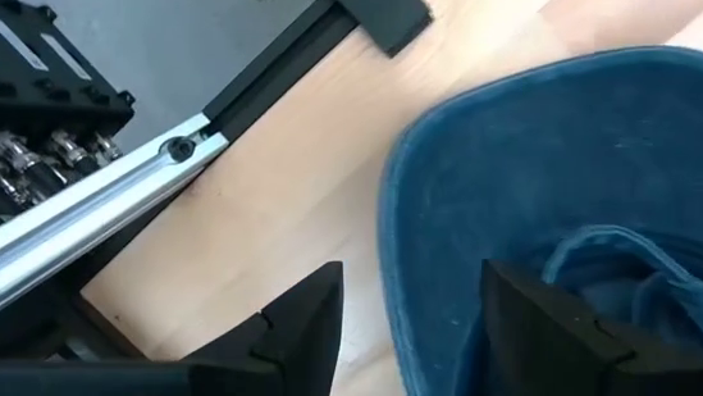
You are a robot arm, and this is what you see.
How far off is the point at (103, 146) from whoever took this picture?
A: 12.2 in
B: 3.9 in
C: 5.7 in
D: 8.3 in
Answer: D
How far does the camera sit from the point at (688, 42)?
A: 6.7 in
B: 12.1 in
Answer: A
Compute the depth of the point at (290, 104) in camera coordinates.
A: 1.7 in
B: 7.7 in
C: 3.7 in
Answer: B
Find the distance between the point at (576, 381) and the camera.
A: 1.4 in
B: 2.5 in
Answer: B
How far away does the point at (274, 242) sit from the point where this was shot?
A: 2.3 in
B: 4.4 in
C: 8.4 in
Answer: C
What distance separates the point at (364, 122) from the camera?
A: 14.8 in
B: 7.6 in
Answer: B
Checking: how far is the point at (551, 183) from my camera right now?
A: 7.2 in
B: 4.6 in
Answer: A
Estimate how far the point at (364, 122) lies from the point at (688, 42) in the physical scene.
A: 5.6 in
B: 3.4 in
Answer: A
